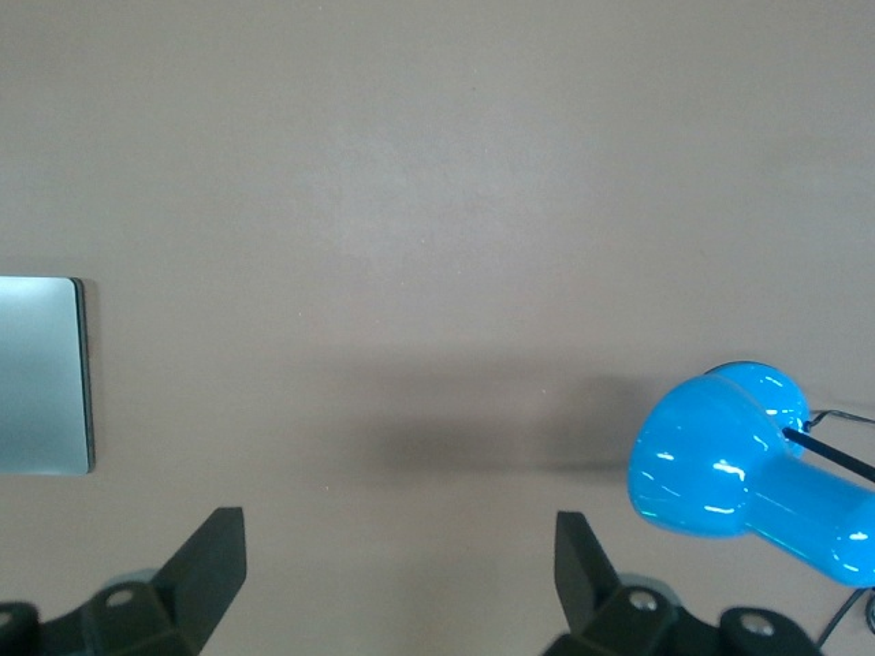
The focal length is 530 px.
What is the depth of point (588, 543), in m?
0.128
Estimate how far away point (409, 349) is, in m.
0.557
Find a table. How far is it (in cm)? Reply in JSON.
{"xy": [410, 179], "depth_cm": 53.5}
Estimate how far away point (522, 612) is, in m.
0.595
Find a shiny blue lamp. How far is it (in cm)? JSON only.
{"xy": [732, 466], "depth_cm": 32.8}
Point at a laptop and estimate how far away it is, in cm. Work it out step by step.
Position in the image: (41, 376)
Edge pixels: (47, 278), (47, 474)
Apparent size = 474 − 278 = 196 px
Physical size ≈ 21.2 cm
Depth = focal length × physical size / apparent size = 530 × 21.2 / 196 = 57.3 cm
